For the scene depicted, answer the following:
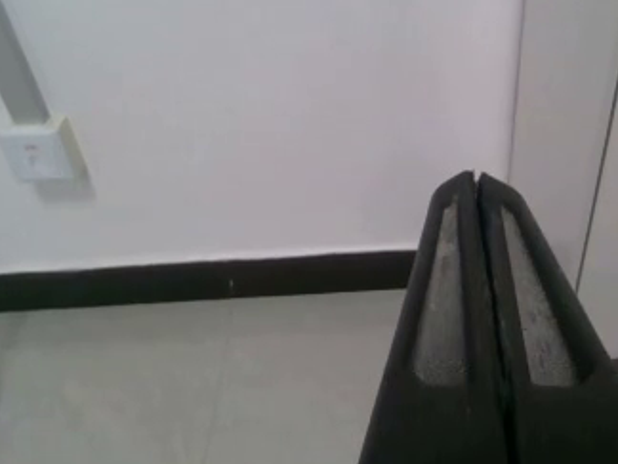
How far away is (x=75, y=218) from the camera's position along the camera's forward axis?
784 millimetres

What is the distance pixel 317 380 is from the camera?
748 millimetres

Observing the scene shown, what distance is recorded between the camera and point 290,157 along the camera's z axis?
2.376ft

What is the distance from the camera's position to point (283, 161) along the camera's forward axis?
0.727 meters

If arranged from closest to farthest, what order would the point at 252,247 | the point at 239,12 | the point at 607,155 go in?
the point at 607,155, the point at 239,12, the point at 252,247

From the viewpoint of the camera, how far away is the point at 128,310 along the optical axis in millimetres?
849

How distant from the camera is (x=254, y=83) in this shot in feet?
2.221

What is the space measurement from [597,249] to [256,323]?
0.453 metres

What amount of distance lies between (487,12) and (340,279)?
1.220ft

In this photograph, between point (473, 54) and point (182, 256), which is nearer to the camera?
point (473, 54)

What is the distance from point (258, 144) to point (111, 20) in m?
0.186

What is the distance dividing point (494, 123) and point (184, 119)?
13.45 inches

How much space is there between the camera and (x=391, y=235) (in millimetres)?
779

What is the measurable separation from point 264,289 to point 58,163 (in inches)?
10.69

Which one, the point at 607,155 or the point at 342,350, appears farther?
the point at 342,350

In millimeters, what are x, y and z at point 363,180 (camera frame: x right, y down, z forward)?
(66, -61, 736)

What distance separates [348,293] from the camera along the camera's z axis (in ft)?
2.699

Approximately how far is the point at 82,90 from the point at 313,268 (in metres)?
0.322

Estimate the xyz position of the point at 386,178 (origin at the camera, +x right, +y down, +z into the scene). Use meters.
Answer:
(0.093, -0.063, 0.733)

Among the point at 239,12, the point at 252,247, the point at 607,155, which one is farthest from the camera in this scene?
the point at 252,247

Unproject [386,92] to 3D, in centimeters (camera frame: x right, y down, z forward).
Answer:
(8.5, -15.1, 67.2)

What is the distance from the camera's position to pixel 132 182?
753mm
